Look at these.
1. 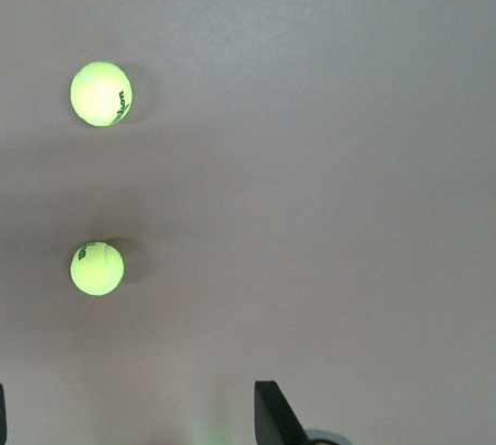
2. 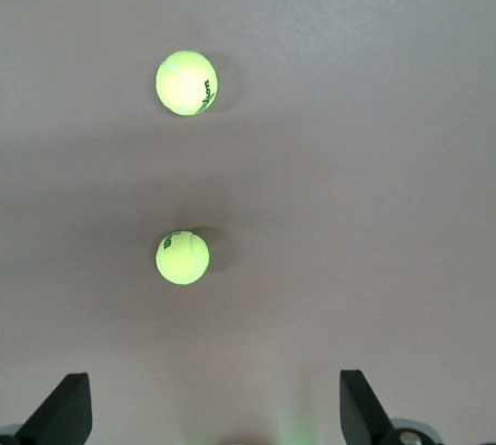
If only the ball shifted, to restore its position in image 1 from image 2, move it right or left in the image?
left
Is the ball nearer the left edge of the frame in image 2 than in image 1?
no
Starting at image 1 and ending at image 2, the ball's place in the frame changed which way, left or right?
right
